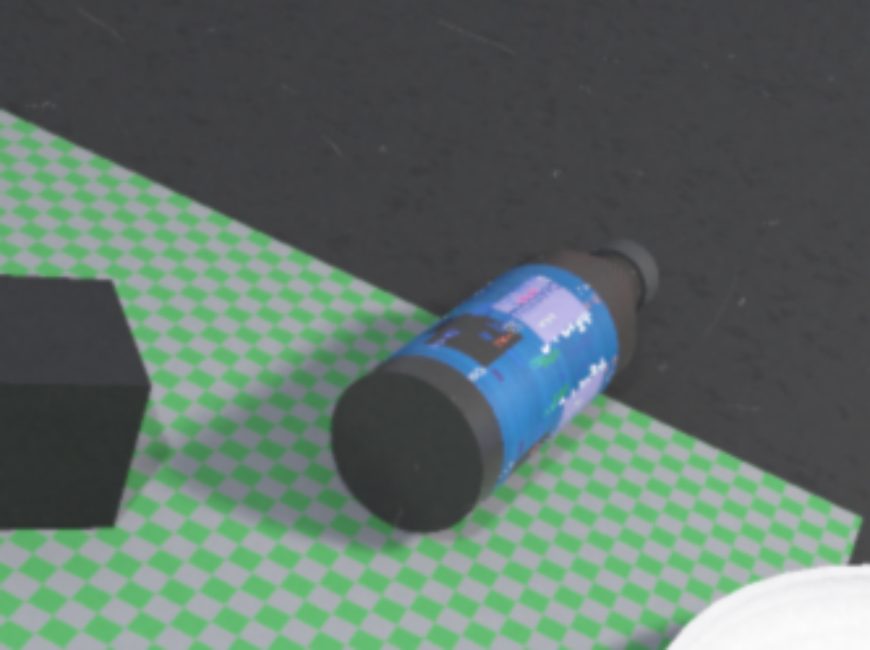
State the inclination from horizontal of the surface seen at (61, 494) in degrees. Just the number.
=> 90
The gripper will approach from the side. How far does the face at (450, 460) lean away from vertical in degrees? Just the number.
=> 0
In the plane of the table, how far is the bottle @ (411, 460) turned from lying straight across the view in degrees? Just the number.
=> 60
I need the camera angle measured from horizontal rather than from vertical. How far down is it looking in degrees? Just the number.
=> 31
